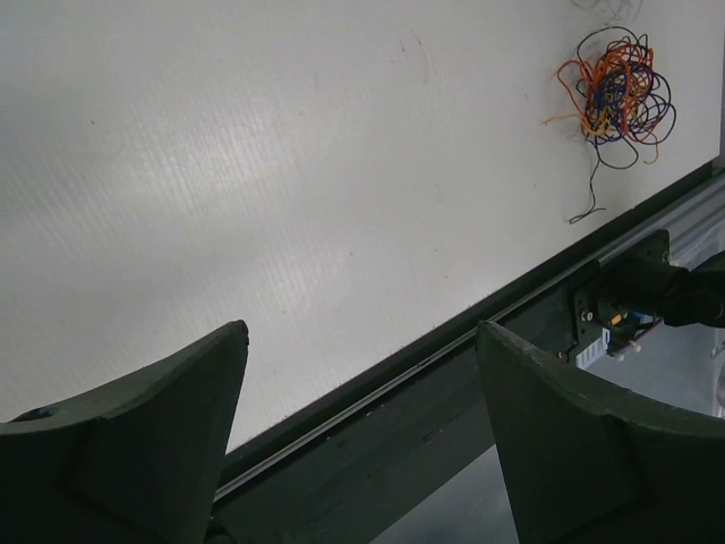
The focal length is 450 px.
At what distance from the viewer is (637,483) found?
2.42 inches

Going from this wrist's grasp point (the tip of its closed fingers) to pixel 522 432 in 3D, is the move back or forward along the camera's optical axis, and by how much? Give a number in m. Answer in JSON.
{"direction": "back", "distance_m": 0.044}

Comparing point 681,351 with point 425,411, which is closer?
point 425,411

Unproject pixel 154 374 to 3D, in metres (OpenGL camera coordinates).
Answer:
(-0.046, -0.021, -0.095)

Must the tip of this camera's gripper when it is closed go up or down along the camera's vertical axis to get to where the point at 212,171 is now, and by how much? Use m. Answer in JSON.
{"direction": "up", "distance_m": 0.085}

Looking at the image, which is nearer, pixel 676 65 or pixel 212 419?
pixel 212 419

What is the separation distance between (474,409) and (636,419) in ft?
1.33

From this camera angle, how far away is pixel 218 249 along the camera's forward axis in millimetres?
292

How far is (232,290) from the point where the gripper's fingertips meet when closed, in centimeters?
17.7

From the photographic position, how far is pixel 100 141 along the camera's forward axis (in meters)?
0.25

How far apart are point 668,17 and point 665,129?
4.81 inches

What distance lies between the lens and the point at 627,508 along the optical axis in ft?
0.21

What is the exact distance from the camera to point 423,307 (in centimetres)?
39.4

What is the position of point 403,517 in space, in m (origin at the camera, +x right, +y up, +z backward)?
(0.037, -0.232, -0.430)

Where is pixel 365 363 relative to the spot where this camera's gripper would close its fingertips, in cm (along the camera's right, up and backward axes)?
(0.2, -5.3, -22.4)

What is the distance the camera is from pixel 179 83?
0.26 meters

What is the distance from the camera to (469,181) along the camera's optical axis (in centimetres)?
39.3

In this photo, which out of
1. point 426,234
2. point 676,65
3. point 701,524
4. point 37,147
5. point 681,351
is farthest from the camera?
point 681,351

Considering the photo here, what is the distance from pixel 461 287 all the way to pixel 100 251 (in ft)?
0.95

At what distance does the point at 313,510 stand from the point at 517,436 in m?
0.31

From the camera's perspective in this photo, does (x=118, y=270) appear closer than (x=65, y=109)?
No

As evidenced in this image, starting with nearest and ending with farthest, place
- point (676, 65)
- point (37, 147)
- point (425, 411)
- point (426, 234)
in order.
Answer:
point (37, 147)
point (426, 234)
point (425, 411)
point (676, 65)

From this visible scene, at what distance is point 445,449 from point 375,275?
0.20 metres

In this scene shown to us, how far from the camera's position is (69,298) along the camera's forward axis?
0.25m

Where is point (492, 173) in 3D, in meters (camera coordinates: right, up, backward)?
(0.116, 0.096, -0.405)

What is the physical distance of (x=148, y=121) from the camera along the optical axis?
0.26 meters

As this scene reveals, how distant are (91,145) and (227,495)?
258 millimetres
